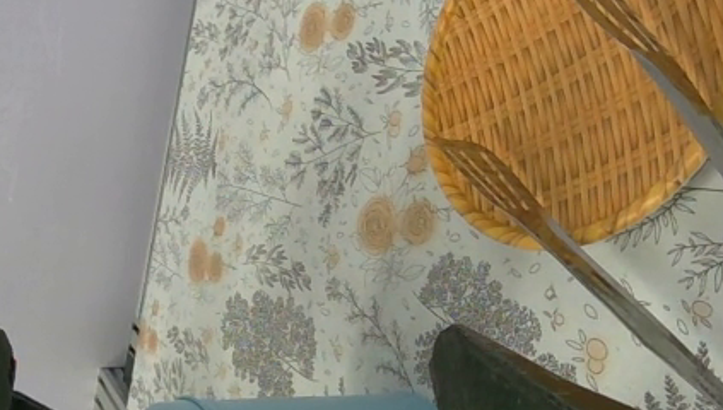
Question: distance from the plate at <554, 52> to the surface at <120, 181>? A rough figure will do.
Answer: Roughly 25 in.

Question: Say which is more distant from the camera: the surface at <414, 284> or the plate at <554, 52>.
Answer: The surface at <414, 284> is deeper.

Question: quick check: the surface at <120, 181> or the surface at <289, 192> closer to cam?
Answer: The surface at <289, 192> is closer to the camera.

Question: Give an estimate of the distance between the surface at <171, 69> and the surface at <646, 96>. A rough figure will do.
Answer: It comes to 26 in.

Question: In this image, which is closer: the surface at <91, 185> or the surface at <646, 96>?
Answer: The surface at <646, 96> is the nearer one.

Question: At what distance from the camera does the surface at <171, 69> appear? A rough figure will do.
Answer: The camera is 35 in from the surface at <171, 69>.

